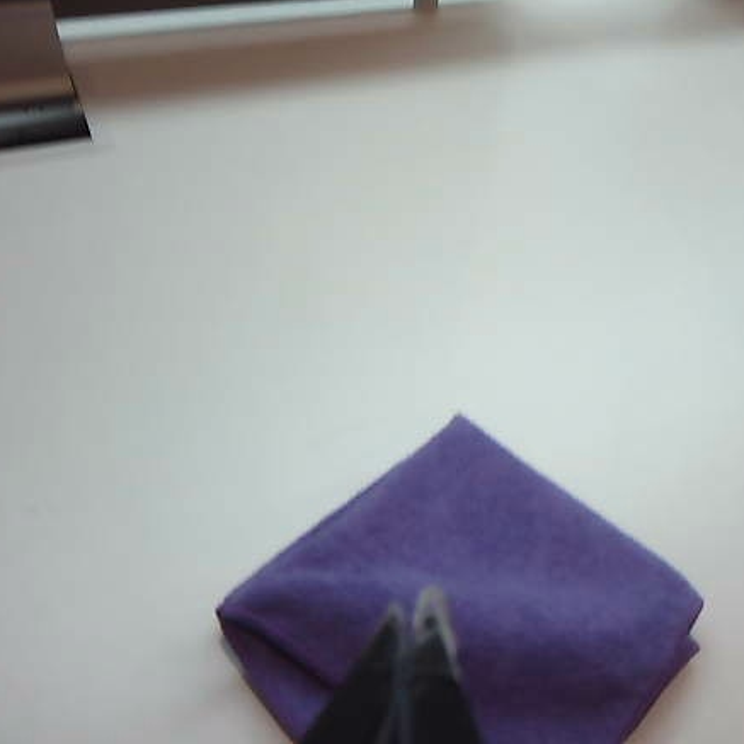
The along-axis distance from the fingertips to the cloth at (x=470, y=584) works out to 16.5 cm.
In the left-right direction, the cloth at (x=470, y=584) is displaced from the claw by 0.2 cm to the right.
